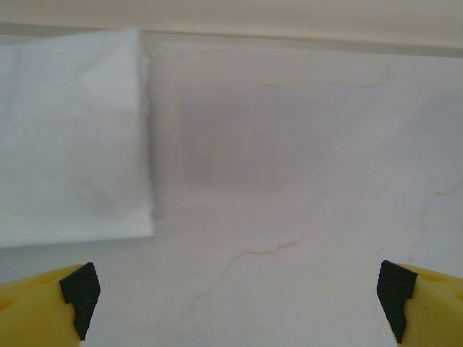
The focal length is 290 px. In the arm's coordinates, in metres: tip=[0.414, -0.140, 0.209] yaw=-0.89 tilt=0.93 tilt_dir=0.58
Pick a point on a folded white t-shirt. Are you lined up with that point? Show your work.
Folded white t-shirt: at (72, 137)
Spot straight below the gripper: (209, 303)
Error right in the picture ~ -0.131 m
Error up in the picture ~ 0.135 m
Picture right, in the arm's axes = (cos(yaw), sin(yaw)) = (cos(-0.89), sin(-0.89)) = (0.629, -0.777)
Picture up, in the arm's axes = (-sin(yaw), cos(yaw)) = (0.777, 0.629)
Move = error right * picture right + error up * picture up = -0.131 * (0.629, -0.777) + 0.135 * (0.777, 0.629) = (0.022, 0.187) m
Target = tip + move = (0.414, -0.140) + (0.022, 0.187) = (0.436, 0.047) m
Distance to move = sqrt(0.022**2 + 0.187**2) = 0.188 m
Lined up (within 0.02 m)? 0.188 >= 0.02, so no
